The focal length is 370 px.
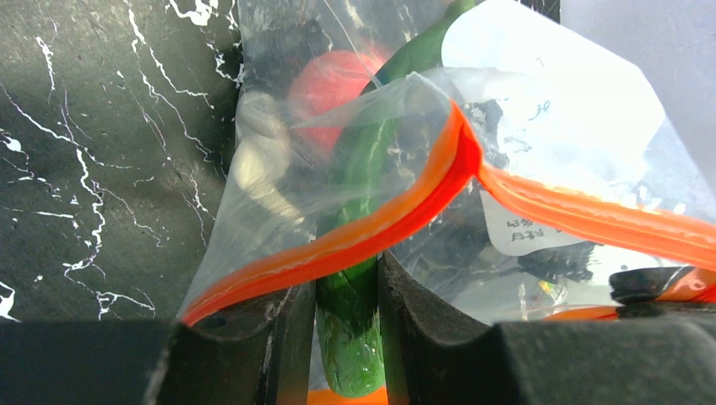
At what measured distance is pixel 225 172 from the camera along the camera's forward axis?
0.922 ft

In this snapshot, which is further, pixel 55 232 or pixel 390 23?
pixel 390 23

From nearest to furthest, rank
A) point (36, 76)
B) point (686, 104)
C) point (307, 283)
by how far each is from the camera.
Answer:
point (307, 283) < point (36, 76) < point (686, 104)

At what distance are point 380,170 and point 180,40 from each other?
19.4 centimetres

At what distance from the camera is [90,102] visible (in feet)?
0.71

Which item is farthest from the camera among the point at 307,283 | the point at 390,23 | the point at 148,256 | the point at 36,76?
the point at 390,23

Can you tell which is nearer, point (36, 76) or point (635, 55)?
point (36, 76)

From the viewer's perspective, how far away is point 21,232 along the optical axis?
8.30 inches

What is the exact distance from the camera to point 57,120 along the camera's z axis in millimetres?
208

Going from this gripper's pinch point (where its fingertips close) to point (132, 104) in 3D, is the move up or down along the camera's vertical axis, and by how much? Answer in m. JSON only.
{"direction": "up", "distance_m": 0.083}

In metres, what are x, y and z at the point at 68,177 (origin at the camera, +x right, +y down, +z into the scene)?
(-0.171, -0.017, 0.218)

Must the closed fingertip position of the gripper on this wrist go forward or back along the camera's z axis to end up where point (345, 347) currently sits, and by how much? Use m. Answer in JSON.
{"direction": "back", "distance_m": 0.023}

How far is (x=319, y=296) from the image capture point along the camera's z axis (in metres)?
0.12

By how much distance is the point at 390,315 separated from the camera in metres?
0.08

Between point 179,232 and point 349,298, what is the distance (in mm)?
195

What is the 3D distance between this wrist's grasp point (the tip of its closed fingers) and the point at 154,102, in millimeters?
177

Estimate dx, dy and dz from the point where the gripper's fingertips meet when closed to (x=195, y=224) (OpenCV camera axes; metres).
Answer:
(-0.116, -0.005, 0.127)

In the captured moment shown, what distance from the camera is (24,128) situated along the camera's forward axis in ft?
0.66

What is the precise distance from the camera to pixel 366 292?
12.4cm

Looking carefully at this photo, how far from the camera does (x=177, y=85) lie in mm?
243

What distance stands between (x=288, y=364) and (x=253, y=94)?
0.769 ft

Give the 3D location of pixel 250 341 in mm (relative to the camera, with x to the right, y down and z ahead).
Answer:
(-14, 18, 50)

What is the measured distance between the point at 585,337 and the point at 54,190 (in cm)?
27.1

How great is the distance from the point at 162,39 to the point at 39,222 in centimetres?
13.4

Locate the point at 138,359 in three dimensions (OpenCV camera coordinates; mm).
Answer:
(-19, 13, 31)

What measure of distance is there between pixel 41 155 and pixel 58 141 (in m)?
0.01

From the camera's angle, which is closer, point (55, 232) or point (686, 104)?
point (55, 232)
